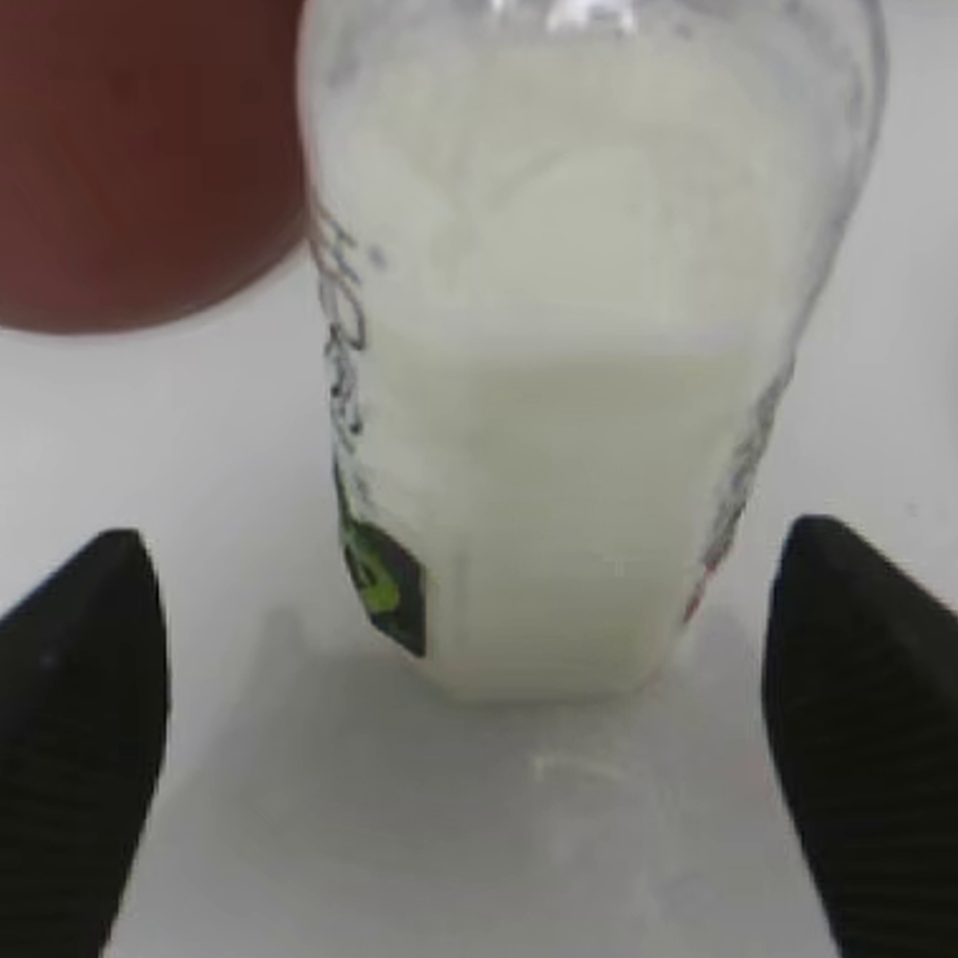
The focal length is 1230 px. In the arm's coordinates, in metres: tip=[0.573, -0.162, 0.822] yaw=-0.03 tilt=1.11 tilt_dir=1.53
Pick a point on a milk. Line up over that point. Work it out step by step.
Milk: pixel (571, 316)
Spot straight below the gripper: (460, 823)
Gap right in the image ≈ 0.008 m
Gap up in the image ≈ 0.014 m
Image right, in the arm's axes = (cos(yaw), sin(yaw)) = (cos(-0.03), sin(-0.03)) = (1.000, -0.030)
Image up, in the arm's axes = (-sin(yaw), cos(yaw)) = (0.030, 1.000)
Move = gap right * image right + gap up * image up = 0.008 * (1.000, -0.030) + 0.014 * (0.030, 1.000) = (0.008, 0.014) m
Target = tip + move = (0.573, -0.162) + (0.008, 0.014) = (0.581, -0.148) m
Distance to move = sqrt(0.008^2 + 0.014^2) = 0.016 m
Lined up before the move (within 0.02 m)? 0.016 < 0.02, so yes
